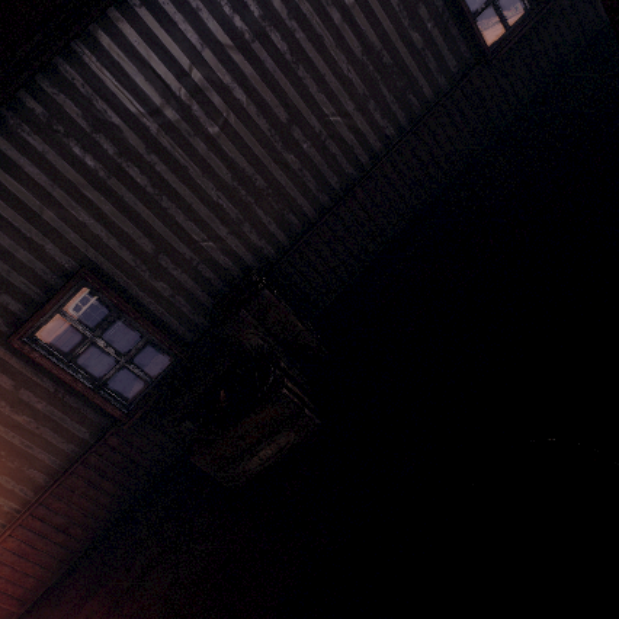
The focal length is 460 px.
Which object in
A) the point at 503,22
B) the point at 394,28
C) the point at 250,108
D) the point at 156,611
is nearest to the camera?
the point at 156,611

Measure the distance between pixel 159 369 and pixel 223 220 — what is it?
29.6ft

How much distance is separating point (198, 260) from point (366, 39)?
3048 millimetres

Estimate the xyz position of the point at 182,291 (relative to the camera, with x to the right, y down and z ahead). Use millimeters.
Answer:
(-1409, -208, 5073)

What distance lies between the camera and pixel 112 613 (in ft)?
14.5

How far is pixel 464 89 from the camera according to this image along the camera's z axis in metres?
5.56

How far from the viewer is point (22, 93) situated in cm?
402

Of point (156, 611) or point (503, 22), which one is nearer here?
point (156, 611)

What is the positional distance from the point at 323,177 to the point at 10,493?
16.1 ft

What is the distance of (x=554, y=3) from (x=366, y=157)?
3074mm

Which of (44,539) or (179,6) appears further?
(44,539)

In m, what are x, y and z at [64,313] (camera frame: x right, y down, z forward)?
(-2.53, 0.03, 4.72)

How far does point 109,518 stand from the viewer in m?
5.51

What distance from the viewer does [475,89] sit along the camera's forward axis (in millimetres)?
5620

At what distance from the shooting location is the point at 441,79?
5.46m

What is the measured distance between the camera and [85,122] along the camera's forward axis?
14.0ft

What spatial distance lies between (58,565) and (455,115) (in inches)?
280

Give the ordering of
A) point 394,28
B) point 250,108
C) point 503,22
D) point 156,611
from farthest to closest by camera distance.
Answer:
1. point 503,22
2. point 394,28
3. point 250,108
4. point 156,611

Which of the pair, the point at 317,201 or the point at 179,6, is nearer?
the point at 179,6

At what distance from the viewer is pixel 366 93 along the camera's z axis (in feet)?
17.0

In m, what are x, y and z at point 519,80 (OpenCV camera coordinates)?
(2.62, -2.88, 5.81)

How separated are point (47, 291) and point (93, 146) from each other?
1.52 metres

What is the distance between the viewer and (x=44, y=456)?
5.06 metres
